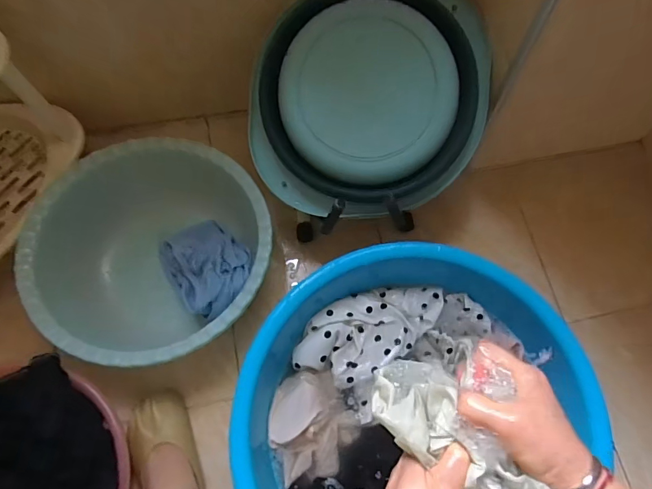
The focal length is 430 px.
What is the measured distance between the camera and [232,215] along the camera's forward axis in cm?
83.4

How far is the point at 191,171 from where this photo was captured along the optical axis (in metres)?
0.809

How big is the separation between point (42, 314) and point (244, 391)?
325mm

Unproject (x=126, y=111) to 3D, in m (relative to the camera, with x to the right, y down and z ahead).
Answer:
(-0.392, -0.263, 0.880)

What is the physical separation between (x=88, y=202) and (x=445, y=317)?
2.038 ft

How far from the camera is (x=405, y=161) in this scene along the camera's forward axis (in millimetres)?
658

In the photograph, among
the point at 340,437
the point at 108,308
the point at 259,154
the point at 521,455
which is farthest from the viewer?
the point at 108,308

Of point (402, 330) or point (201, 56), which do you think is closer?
point (402, 330)

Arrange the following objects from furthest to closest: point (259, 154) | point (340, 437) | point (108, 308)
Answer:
point (108, 308) → point (259, 154) → point (340, 437)

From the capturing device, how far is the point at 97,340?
2.546ft

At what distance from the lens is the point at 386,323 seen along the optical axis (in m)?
0.681

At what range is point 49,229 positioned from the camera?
71.5 cm

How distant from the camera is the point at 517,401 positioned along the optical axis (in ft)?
1.001

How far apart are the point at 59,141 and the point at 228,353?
0.463 meters

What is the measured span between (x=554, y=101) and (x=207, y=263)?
65.1 cm

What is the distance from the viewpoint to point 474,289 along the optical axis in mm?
684

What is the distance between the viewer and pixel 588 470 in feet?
0.921

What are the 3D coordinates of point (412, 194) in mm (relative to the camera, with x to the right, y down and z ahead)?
(134, -78, 655)

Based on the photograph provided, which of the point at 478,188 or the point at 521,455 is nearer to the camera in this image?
the point at 521,455

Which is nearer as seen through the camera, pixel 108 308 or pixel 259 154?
pixel 259 154

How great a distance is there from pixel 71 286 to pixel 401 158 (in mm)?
583

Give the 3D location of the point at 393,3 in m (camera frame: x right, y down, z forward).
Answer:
(0.102, -0.359, 0.633)
